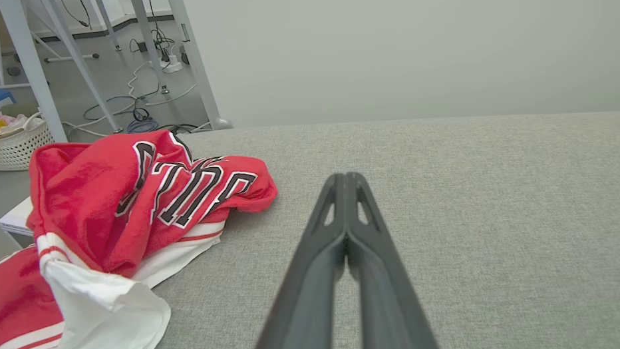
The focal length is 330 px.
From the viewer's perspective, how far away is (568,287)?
0.721 feet

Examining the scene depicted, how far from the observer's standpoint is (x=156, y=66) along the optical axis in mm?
1564

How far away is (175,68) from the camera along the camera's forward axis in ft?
6.051

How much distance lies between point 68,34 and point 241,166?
3.978 feet

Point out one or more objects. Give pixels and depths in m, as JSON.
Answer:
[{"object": "laundry basket", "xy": [7, 146], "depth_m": 1.077}]

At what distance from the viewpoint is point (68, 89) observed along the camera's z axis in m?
1.797

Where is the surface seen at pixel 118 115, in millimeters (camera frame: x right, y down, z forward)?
(-822, -255, 1433)

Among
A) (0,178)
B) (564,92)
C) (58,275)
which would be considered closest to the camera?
(58,275)

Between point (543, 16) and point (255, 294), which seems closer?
point (255, 294)

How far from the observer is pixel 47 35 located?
7.814ft

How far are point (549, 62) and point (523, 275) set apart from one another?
1.765 ft

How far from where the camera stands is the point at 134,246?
247 millimetres

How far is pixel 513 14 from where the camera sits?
0.533 metres

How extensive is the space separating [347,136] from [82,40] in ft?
9.693

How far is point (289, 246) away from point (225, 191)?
0.235 feet

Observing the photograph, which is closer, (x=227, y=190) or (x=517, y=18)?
(x=227, y=190)

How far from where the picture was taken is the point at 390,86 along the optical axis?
652 mm

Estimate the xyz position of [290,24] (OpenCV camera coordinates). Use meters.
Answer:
(-0.036, -0.283, 0.603)
